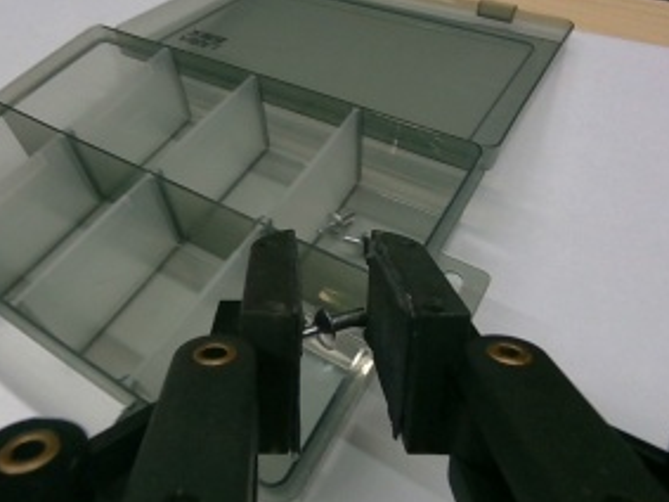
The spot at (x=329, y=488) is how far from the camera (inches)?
6.1 inches
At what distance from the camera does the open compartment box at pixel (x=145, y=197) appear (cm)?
17.9 centimetres
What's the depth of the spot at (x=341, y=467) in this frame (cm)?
15.9 centimetres
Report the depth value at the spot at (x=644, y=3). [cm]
34.6 centimetres
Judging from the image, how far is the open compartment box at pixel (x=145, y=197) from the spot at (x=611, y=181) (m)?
0.189 metres
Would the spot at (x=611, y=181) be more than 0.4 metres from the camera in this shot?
no
